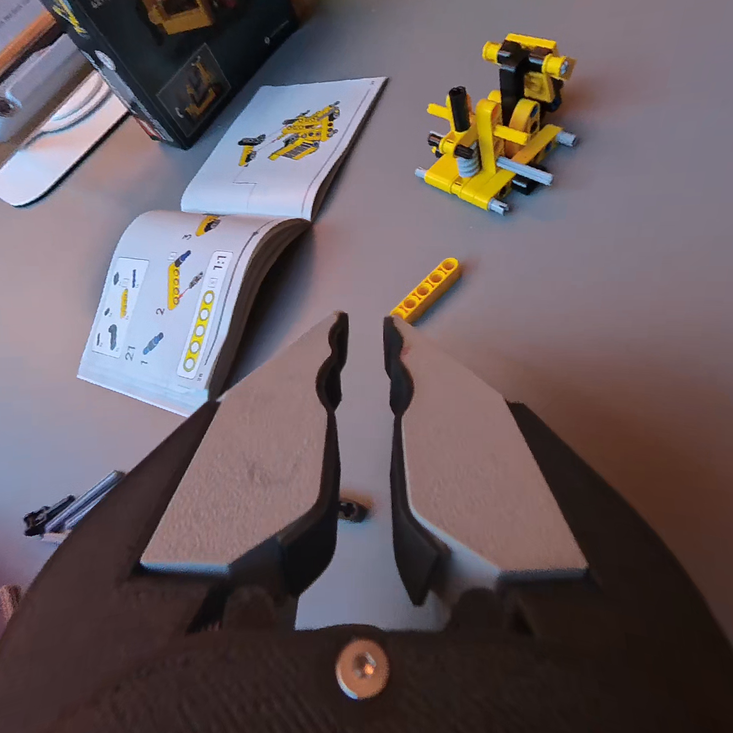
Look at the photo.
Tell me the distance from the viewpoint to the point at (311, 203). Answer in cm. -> 23.9
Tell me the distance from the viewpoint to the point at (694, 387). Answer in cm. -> 14.7
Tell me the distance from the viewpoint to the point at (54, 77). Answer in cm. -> 28.1
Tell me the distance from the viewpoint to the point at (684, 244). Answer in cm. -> 17.0
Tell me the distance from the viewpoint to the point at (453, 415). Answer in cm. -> 9.2
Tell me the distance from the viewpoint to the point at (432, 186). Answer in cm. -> 22.6
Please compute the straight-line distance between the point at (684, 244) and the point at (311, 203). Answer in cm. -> 17.2
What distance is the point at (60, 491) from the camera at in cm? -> 21.3
